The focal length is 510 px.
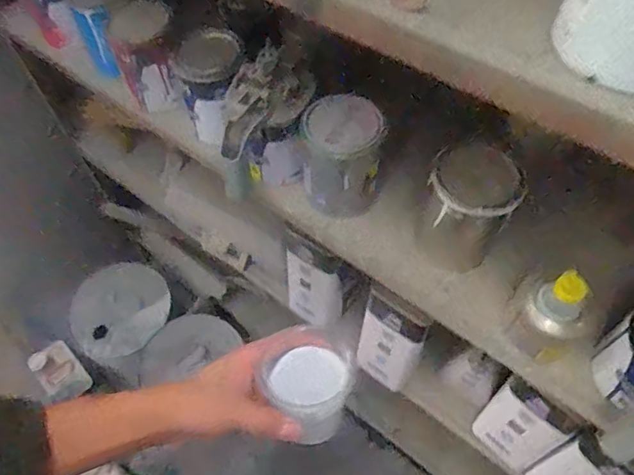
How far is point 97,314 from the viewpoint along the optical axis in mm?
1319

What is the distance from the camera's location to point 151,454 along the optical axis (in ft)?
4.58

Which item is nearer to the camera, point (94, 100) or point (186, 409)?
point (186, 409)

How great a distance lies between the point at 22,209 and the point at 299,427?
1.15 metres

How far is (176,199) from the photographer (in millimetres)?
1101

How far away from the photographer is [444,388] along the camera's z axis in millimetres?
881

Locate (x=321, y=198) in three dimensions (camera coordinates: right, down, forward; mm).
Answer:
(6, -54, 711)

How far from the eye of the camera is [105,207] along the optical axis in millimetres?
1301

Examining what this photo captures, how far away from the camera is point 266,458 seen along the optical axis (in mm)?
1412

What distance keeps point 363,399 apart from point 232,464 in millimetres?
406

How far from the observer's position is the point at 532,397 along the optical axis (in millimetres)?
675

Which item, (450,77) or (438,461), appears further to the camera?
(438,461)

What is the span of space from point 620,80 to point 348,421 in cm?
122.4

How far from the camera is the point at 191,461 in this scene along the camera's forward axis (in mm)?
1405

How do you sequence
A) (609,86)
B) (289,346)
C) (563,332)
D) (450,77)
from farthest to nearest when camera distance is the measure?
(563,332), (289,346), (450,77), (609,86)

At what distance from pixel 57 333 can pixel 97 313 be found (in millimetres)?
123

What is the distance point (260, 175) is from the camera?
2.405 ft

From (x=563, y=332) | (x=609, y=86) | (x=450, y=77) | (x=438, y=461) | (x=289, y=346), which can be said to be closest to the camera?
(x=609, y=86)

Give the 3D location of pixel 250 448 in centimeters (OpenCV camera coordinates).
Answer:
(-18.5, 59.0, 141.9)

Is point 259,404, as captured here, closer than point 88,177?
Yes

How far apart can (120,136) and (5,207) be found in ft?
1.35

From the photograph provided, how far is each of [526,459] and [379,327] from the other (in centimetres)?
31.0

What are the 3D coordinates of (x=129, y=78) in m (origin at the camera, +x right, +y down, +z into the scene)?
(-0.296, -0.252, 0.802)
